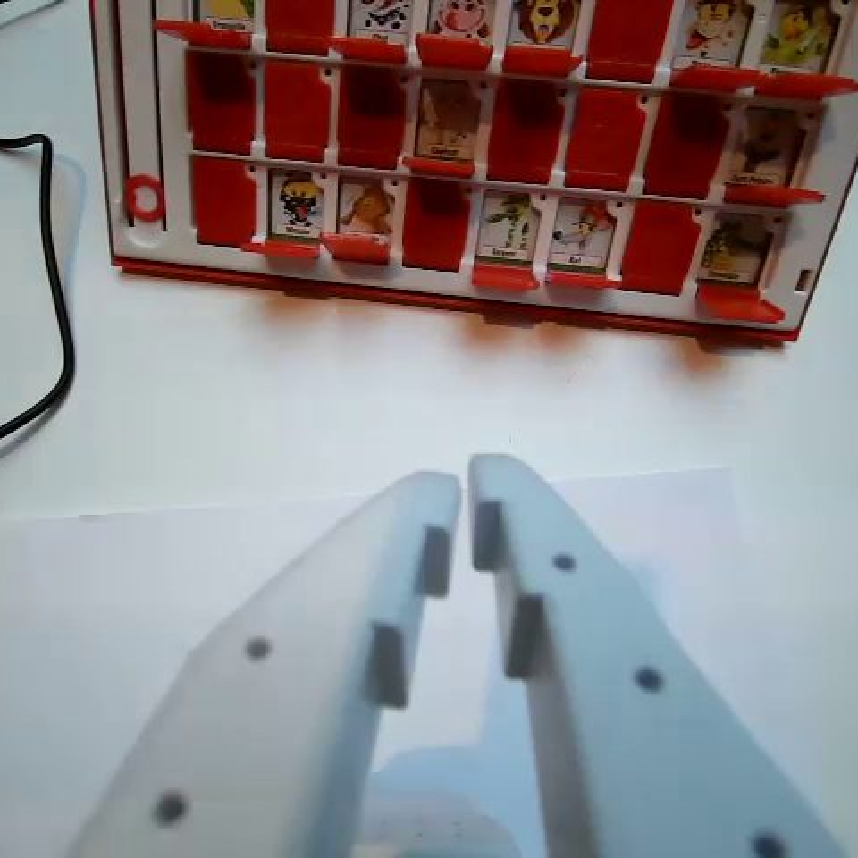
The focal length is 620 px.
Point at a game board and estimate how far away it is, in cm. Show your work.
Position in the image: (474, 295)
Edges: (104, 171), (855, 171)
Size in pixels = 855 − 104 = 751 px
Real size ≈ 30.9 cm
Depth = focal length × real size / size in pixels = 620 × 30.9 / 751 = 25.5 cm
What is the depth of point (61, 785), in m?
0.210
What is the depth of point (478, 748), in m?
0.213
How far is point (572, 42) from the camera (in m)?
0.235
